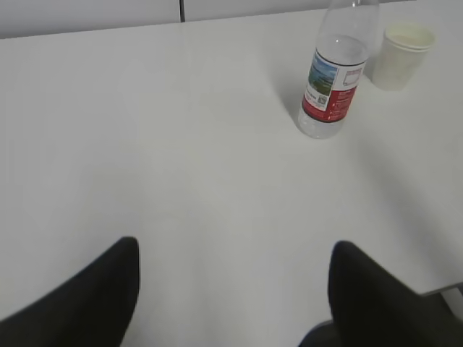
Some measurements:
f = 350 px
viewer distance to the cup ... 19.9in
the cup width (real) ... 2.4in
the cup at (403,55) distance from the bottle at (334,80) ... 6.7in
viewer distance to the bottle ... 16.0in
